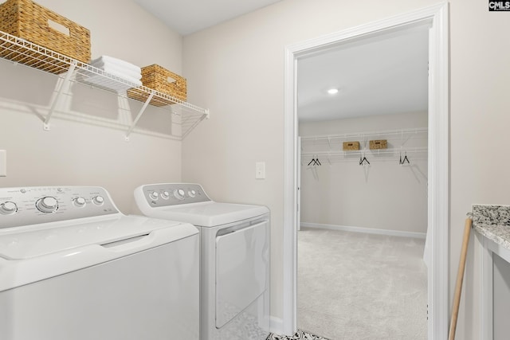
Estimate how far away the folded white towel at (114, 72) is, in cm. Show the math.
Opposite edges: (94, 66), (141, 76)
Physical size: about 27.6 cm
Size in pixels = sqrt((141 - 94)^2 + (76 - 66)^2) = 48 px
Focal length: about 270 px
Distance = focal length * physical size / size in pixels = 270 * 27.6 / 48 = 155.2 cm
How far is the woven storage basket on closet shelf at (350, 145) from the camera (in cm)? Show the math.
Opposite edges: (342, 146), (360, 145)
Physical size: about 34.1 cm
Size in pixels = sqrt((360 - 342)^2 + (146 - 145)^2) = 18 px
Distance = focal length * physical size / size in pixels = 270 * 34.1 / 18 = 511.5 cm
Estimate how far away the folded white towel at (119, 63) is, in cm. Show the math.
Opposite edges: (90, 63), (140, 68)
Physical size: about 28.4 cm
Size in pixels = sqrt((140 - 90)^2 + (68 - 63)^2) = 50 px
Distance = focal length * physical size / size in pixels = 270 * 28.4 / 50 = 153.4 cm
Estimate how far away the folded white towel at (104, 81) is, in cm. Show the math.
Opposite edges: (78, 69), (138, 87)
Physical size: about 37.9 cm
Size in pixels = sqrt((138 - 78)^2 + (87 - 69)^2) = 63 px
Distance = focal length * physical size / size in pixels = 270 * 37.9 / 63 = 162.4 cm
